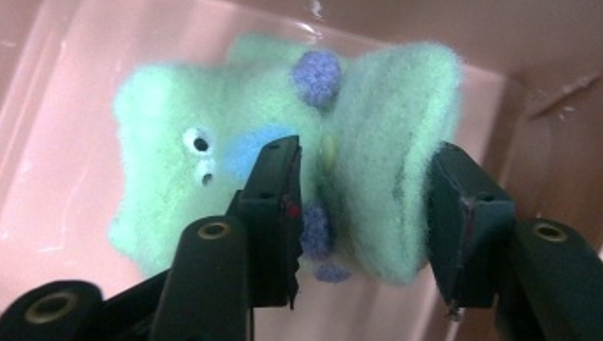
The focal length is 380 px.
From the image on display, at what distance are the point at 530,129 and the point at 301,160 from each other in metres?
0.092

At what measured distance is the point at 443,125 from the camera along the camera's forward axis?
83mm

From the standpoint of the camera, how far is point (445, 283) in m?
0.078

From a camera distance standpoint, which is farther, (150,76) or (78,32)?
(78,32)

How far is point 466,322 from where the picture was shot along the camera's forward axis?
134mm

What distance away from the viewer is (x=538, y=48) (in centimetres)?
11.2

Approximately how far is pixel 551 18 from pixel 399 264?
7.8cm

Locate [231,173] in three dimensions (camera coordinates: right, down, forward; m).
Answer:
(-0.018, 0.001, 0.100)

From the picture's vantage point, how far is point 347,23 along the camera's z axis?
0.502 ft

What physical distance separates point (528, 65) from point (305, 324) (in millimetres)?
124

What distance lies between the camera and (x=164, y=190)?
0.348 feet

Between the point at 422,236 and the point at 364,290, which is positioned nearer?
the point at 422,236

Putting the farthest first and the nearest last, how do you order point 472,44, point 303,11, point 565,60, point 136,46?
point 136,46 → point 303,11 → point 472,44 → point 565,60

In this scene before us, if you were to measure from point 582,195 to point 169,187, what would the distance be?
12.6 centimetres

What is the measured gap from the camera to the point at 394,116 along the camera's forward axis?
0.081m

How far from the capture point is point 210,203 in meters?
0.103

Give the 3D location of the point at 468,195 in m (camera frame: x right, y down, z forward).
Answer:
(0.031, 0.005, 0.070)
